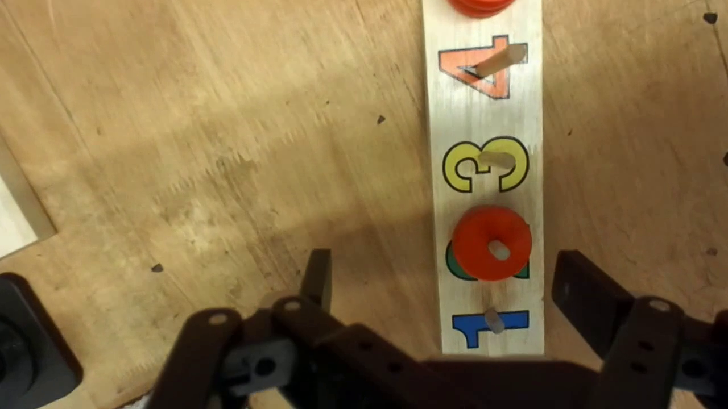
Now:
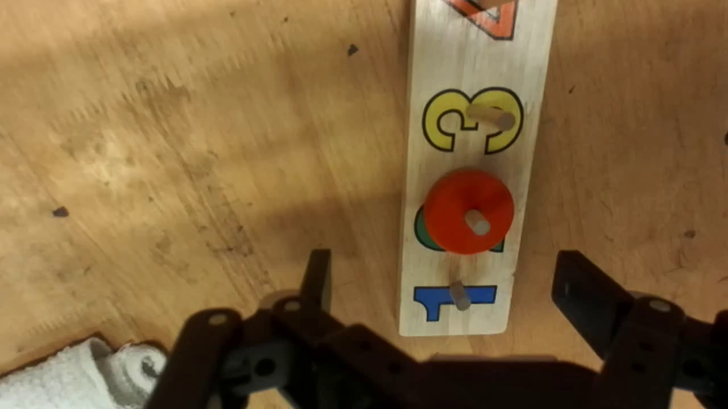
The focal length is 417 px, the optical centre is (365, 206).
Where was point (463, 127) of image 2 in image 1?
[477, 171]
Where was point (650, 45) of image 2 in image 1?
[633, 89]
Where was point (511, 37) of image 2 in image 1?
[508, 96]
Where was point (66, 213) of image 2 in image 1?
[161, 269]
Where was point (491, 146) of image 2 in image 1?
[504, 185]
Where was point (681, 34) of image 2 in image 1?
[659, 77]
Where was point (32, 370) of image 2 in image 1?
[130, 406]
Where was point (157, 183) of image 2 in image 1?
[231, 238]
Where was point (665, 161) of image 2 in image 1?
[670, 186]
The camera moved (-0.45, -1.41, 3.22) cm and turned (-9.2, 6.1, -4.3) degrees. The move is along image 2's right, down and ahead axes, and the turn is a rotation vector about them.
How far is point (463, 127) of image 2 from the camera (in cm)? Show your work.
Same point in image 1: (477, 171)
Lens distortion: small
Without the rotation = (477, 171) rotated by (9.2, -6.1, 4.3) degrees = (437, 111)
Disparity in x = 437 − 463 = -26 px
Pixels from centre = 437 − 365 = 72 px
Depth = (focal length × move right − pixels from centre × move ahead) ÷ disparity = (417 × (-0.45) − 72 × 3.22) ÷ (-26) = (-187.65 − 231.84) ÷ (-26) = -419.49 ÷ (-26) = 16.1 cm
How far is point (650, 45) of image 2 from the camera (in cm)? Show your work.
Same point in image 1: (633, 89)
Lens distortion: small
Without the rotation = (633, 89) rotated by (9.2, -6.1, 4.3) degrees = (597, 42)
Disparity in x = 597 − 650 = -53 px
Pixels from centre = 597 − 365 = 232 px
Depth = (focal length × move right − pixels from centre × move ahead) ÷ disparity = (417 × (-0.45) − 232 × 3.22) ÷ (-53) = (-187.65 − 747.04) ÷ (-53) = -934.69 ÷ (-53) = 17.6 cm
